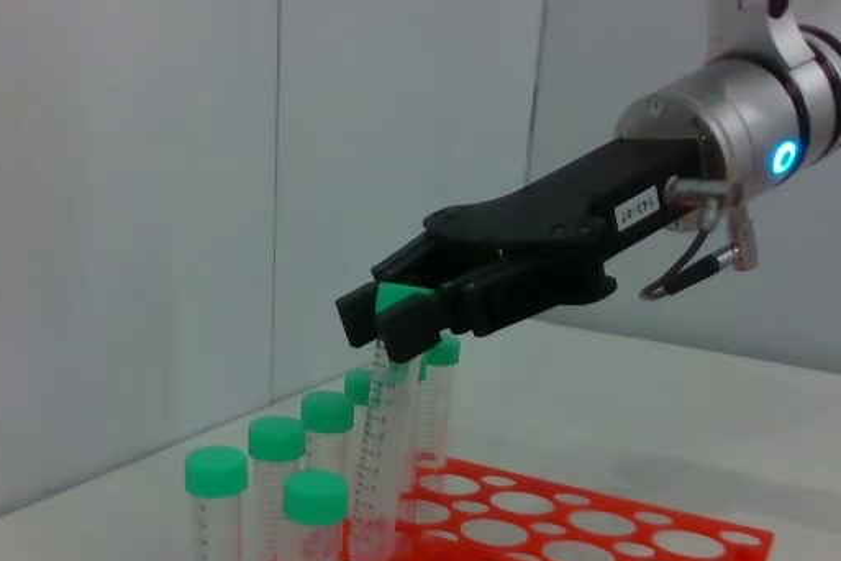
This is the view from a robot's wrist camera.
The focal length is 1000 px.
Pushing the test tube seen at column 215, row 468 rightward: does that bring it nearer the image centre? yes
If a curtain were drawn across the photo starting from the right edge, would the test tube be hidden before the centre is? no
